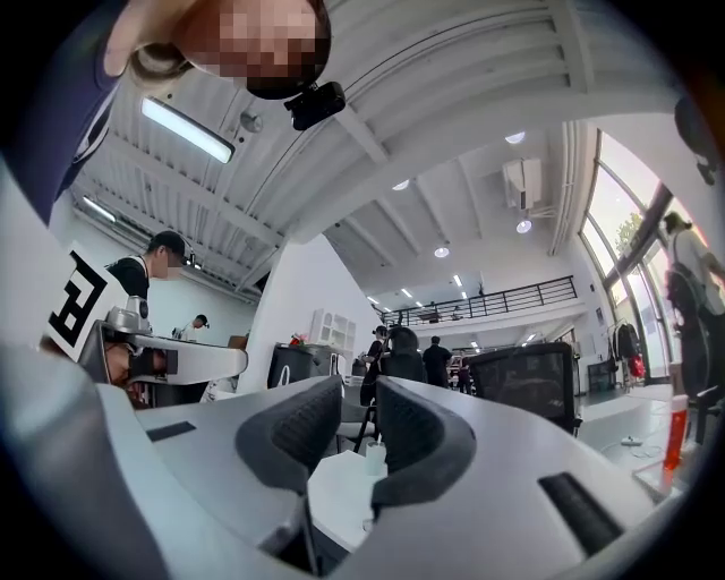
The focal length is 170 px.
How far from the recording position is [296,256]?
2.052 m

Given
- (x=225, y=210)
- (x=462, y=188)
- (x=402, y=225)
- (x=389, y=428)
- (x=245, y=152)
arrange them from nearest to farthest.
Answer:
1. (x=389, y=428)
2. (x=245, y=152)
3. (x=225, y=210)
4. (x=462, y=188)
5. (x=402, y=225)

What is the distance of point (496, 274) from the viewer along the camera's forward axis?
15.812 feet

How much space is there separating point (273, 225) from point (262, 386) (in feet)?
6.755

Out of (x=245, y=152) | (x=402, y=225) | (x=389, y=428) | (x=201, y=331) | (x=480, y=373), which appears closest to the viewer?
(x=389, y=428)

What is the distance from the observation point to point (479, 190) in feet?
13.076

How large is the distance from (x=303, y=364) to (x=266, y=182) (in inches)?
76.51

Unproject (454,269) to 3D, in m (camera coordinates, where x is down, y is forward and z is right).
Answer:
(-0.884, 5.762, 3.500)

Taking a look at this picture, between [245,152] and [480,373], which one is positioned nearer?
[480,373]

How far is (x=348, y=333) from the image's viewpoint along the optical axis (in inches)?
135.52

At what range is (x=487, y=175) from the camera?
139.15 inches

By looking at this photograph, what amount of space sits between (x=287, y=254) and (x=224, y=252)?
2.043 meters

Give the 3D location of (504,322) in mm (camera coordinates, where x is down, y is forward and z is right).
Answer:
(879, 4236, 4400)

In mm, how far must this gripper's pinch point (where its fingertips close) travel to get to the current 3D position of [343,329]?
3338

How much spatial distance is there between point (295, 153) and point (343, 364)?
86.29 inches

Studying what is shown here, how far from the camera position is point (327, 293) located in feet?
11.204

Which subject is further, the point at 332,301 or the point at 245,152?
the point at 332,301

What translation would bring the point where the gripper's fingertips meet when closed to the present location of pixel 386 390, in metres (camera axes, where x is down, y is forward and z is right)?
(0.003, -0.016, 0.023)

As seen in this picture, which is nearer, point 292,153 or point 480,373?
point 480,373

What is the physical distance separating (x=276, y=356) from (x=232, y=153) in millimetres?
1947

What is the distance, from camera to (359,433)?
3.054ft

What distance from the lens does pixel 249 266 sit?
329.6 cm

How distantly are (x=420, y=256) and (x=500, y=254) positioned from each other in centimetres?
297.1

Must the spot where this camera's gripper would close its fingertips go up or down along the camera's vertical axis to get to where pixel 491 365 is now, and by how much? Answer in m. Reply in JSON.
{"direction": "down", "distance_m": 0.270}

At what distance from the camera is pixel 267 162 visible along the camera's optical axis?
1.375m

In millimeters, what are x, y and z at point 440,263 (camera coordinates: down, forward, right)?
(-1139, 6139, 3094)

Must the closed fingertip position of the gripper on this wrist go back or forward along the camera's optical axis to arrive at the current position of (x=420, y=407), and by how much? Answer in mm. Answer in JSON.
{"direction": "back", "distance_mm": 40}
